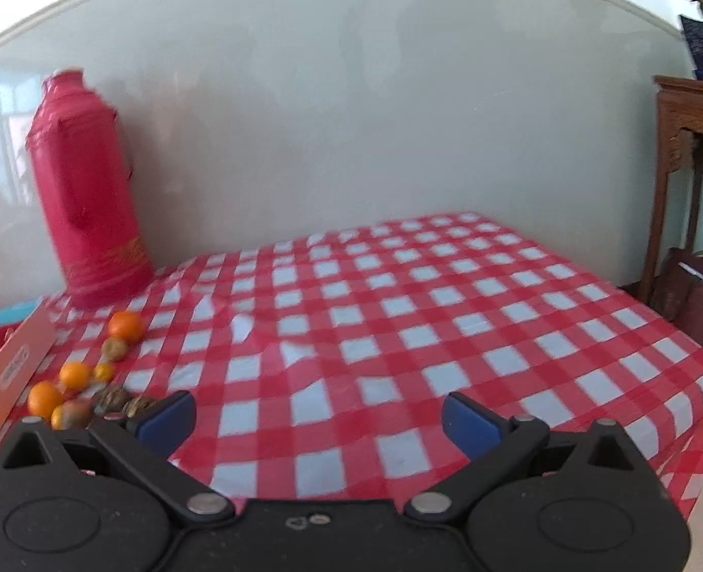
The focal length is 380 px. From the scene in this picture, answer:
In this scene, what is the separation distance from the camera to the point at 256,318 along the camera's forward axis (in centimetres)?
38.8

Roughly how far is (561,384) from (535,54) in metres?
0.664

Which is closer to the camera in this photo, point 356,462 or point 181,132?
point 356,462

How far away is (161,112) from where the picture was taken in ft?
1.653

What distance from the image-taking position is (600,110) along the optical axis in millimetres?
657

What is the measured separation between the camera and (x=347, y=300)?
40.7 cm

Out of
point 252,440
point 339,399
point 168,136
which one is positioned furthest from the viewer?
point 168,136

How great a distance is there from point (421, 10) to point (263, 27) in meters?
0.270

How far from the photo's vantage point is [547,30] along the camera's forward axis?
56.7 centimetres

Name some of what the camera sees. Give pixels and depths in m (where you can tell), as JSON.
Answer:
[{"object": "box", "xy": [13, 362], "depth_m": 0.278}, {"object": "dark wooden stand", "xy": [702, 154]}, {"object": "bag", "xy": [697, 300]}]

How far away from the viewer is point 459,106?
23.73 inches

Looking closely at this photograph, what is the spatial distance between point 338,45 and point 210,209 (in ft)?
1.131

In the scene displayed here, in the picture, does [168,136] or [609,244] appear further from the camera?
[609,244]

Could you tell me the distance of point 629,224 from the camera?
0.794m

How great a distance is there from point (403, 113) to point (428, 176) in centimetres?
11.9

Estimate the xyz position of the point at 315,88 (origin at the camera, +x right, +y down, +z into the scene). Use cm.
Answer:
(-5.1, -31.6, 54.7)

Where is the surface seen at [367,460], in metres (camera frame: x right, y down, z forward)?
(0.011, 0.104, 0.211)

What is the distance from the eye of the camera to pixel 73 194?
14.74 inches
